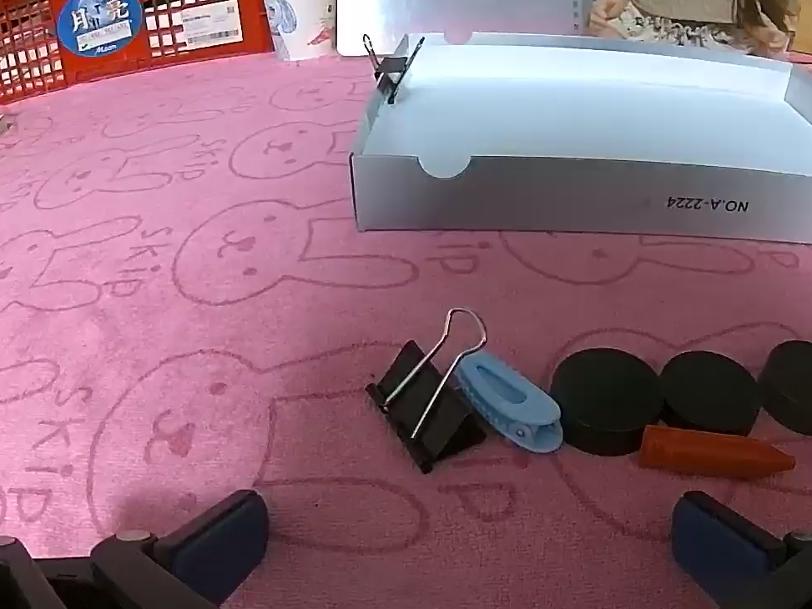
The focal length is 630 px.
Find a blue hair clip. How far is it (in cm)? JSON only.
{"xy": [510, 400], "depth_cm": 17.2}
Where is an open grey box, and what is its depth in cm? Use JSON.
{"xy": [653, 203], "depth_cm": 24.4}
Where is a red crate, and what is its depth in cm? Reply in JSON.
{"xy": [118, 11], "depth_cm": 47.7}
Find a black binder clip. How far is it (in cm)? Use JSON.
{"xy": [431, 411], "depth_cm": 17.2}
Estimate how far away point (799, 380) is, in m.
0.178
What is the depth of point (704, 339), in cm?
20.9
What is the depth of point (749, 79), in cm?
41.1
